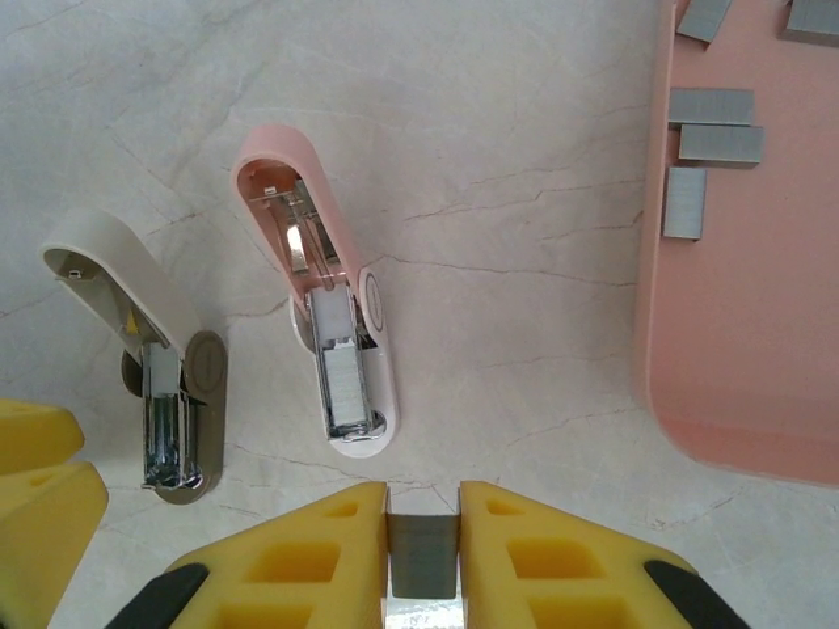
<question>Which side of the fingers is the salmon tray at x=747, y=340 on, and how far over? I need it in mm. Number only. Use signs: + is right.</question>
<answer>111</answer>
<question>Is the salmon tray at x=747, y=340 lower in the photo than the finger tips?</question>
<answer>nope</answer>
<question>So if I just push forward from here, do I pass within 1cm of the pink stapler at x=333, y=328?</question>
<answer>nope</answer>
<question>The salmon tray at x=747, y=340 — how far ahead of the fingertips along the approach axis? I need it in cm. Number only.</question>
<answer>8.4</answer>
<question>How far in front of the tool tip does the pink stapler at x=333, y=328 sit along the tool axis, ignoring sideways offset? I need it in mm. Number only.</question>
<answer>88</answer>
